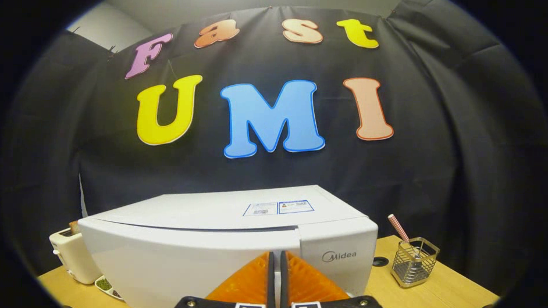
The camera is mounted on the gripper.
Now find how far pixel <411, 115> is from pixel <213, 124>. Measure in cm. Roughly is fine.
Looks like 71 cm.

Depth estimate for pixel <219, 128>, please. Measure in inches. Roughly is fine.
Depth: 25 in.

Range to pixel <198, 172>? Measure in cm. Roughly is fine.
About 61 cm from the camera.

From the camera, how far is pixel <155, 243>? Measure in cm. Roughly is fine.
13 cm, roughly.

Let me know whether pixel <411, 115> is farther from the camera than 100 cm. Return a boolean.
False

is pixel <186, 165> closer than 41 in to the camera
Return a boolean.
True

